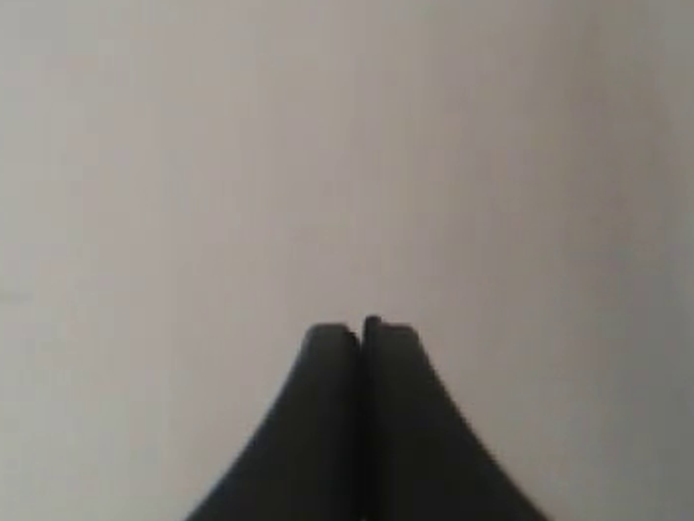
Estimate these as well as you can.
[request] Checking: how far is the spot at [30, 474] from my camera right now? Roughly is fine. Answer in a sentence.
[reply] The spot at [30, 474] sits about 28 centimeters away.
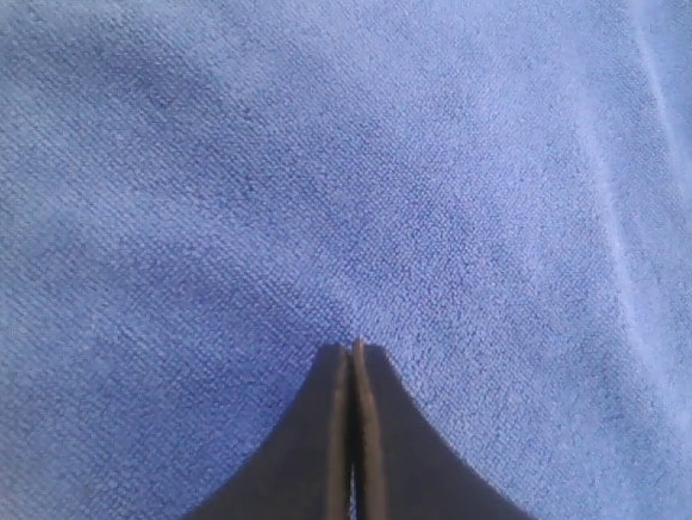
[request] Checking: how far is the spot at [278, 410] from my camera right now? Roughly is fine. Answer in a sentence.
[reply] The spot at [278, 410] sits about 12 centimeters away.
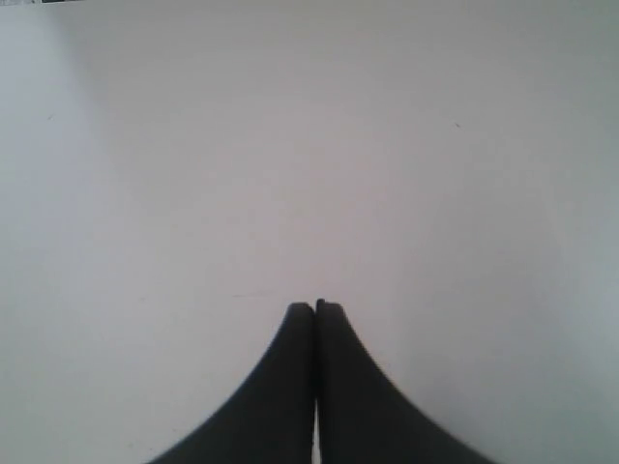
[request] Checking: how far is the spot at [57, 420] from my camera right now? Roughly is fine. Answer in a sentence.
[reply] The spot at [57, 420] sits about 23 centimeters away.
